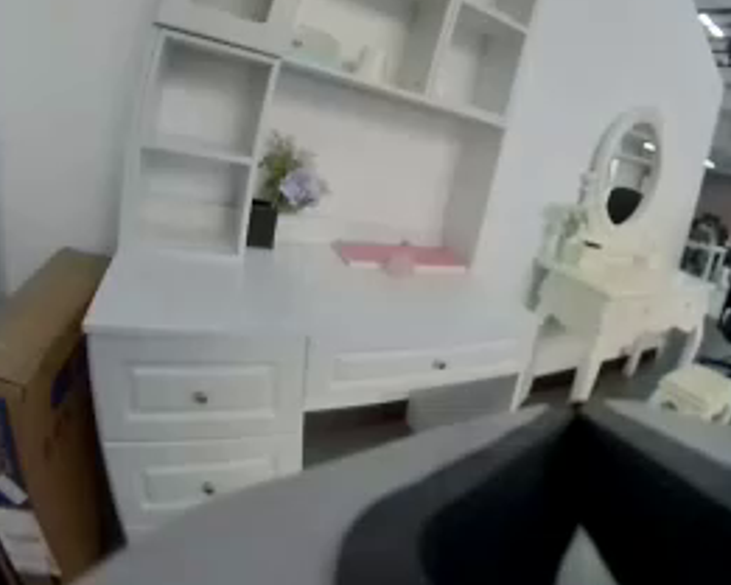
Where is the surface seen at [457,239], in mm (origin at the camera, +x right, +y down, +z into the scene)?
(338, -197, 1587)

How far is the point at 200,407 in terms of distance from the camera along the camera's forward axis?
3.309ft

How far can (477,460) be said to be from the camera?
0.088 m

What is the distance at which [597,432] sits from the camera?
89 mm

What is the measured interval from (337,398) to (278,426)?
161mm

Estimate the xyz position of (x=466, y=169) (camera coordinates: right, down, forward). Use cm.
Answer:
(35.3, -45.3, 150.4)

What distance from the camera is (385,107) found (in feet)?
4.608

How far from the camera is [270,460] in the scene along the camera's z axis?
3.721 feet

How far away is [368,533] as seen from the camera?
0.227 ft

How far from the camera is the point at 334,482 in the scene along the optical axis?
0.283 feet

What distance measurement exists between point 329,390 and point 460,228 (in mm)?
814

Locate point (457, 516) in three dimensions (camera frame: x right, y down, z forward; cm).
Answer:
(1.4, 4.1, 7.5)

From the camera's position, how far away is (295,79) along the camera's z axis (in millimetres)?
1274

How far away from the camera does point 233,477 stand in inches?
44.22
